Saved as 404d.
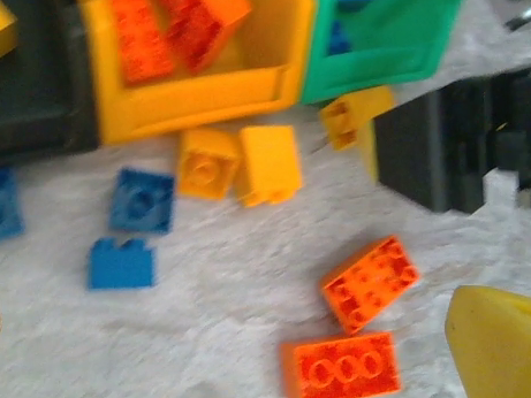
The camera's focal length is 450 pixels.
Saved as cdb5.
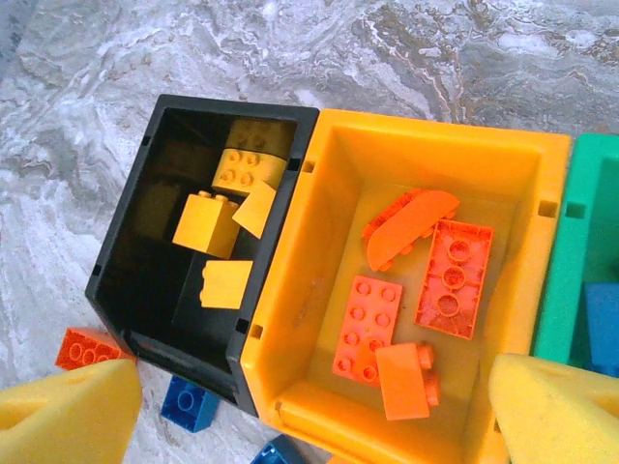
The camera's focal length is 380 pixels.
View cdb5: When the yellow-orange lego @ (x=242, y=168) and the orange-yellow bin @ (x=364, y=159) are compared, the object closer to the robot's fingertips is the orange-yellow bin.
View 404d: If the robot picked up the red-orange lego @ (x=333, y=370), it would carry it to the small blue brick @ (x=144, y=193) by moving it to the left in the frame.
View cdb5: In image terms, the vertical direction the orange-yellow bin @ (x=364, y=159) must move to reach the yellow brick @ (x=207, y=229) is down.
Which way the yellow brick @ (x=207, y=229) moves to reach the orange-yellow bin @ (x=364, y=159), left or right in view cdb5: right.
